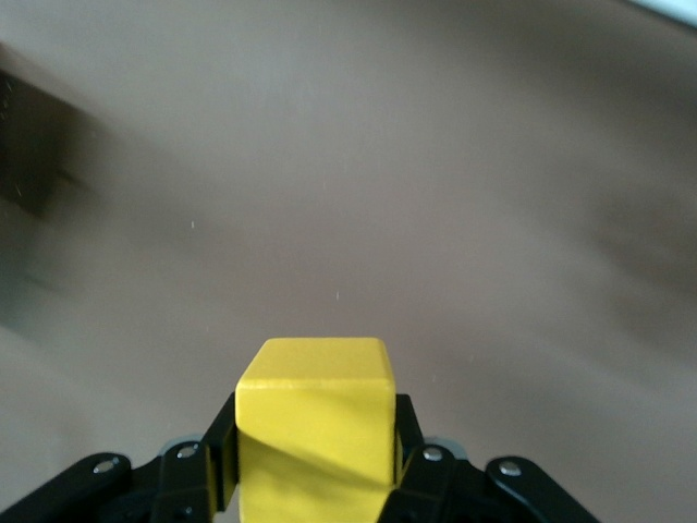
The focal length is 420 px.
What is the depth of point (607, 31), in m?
0.46
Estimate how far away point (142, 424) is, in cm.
63.8
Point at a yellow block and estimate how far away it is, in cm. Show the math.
Position in the image: (313, 397)
Edges: (239, 430), (393, 430)
Apparent size = 393 − 239 = 154 px
Physical size ≈ 4.8 cm
Distance = focal length × physical size / apparent size = 420 × 4.8 / 154 = 13.1 cm
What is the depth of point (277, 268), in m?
0.56
